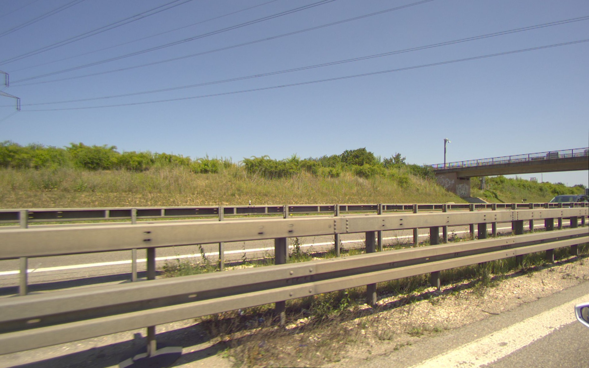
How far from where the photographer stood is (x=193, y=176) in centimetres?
3077

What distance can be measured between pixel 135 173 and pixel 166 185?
3.35m

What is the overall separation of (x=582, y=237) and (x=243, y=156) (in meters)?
32.4

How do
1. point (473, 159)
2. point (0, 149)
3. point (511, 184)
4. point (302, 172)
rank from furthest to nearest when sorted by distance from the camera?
point (511, 184) > point (473, 159) > point (302, 172) > point (0, 149)

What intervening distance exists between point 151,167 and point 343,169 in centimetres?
2521

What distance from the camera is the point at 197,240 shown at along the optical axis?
264cm

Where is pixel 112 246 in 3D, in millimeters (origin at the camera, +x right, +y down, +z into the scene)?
(-1402, 437, 2292)

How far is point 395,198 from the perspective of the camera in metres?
40.7

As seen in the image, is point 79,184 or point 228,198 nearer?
point 79,184

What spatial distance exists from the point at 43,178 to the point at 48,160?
3206 mm

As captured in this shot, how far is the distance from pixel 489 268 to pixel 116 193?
26454 mm

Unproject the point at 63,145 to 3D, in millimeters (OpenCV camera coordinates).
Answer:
(-21563, -3601, 27947)

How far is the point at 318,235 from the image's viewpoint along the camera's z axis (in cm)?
332

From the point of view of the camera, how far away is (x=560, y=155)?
43.5 m

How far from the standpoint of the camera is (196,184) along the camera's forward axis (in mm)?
29224

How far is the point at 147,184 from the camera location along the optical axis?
1059 inches

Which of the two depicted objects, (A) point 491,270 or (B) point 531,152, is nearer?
(A) point 491,270

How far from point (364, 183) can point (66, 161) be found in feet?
109

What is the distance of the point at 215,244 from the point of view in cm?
273

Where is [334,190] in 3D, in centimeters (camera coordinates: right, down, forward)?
(464, 56, 3702)

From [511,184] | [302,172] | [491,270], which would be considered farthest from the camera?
[511,184]

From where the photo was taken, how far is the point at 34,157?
80.5ft

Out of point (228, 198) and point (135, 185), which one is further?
point (228, 198)
